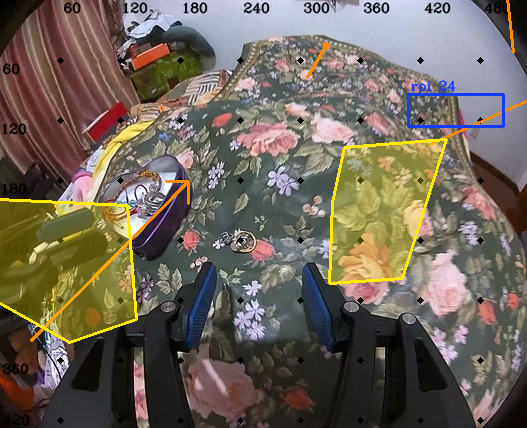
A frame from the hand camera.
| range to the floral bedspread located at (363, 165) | 15.8 centimeters |
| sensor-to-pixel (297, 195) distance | 16.2 centimeters |
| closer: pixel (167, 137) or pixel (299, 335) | pixel (299, 335) |
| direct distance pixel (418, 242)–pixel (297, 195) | 11.1 centimeters |
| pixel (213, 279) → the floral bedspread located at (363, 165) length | 15.1 centimeters |
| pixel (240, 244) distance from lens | 16.5 centimeters |
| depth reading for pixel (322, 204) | 15.7 centimeters |
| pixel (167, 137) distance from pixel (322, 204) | 22.6 centimeters |
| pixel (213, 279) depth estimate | 10.8 centimeters |
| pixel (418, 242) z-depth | 12.7 centimeters |
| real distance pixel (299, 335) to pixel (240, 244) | 8.4 centimeters |
